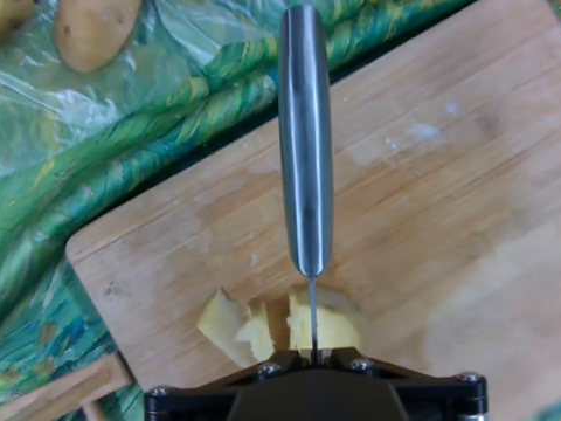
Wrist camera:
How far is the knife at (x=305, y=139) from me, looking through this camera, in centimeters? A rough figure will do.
Looks like 15 centimeters.
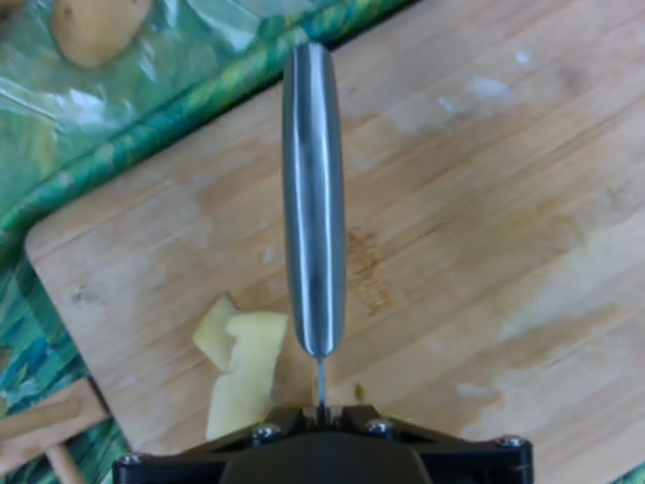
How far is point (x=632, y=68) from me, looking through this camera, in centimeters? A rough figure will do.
Looks like 30 centimeters.
